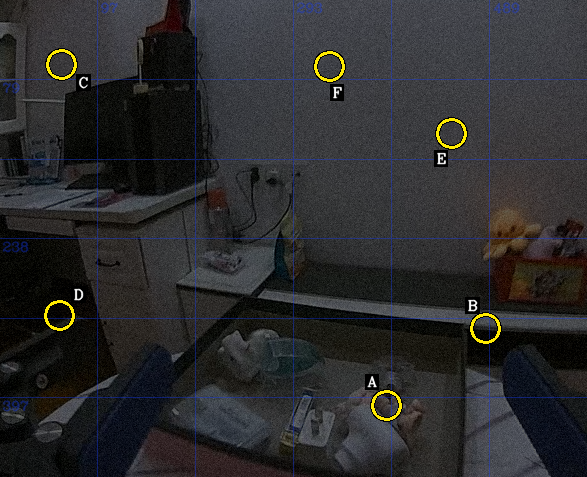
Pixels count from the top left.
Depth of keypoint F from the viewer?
Around 1.30 m
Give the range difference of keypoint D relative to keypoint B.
Around 0.91 m
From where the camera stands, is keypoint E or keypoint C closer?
Keypoint E
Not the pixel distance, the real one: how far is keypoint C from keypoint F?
Around 1.52 m
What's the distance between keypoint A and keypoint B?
Around 0.86 m
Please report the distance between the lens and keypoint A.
Around 0.31 m
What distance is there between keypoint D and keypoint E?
Around 2.15 m
